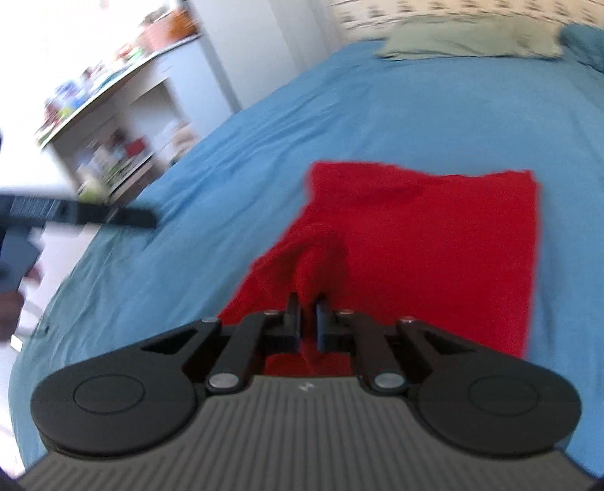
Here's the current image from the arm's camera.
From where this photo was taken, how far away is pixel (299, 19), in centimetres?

around 114.4 centimetres

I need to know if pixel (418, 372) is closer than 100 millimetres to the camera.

yes

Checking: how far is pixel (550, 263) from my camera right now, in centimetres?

around 18.1 centimetres

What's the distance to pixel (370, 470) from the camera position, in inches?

around 1.4 inches

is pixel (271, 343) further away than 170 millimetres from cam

no

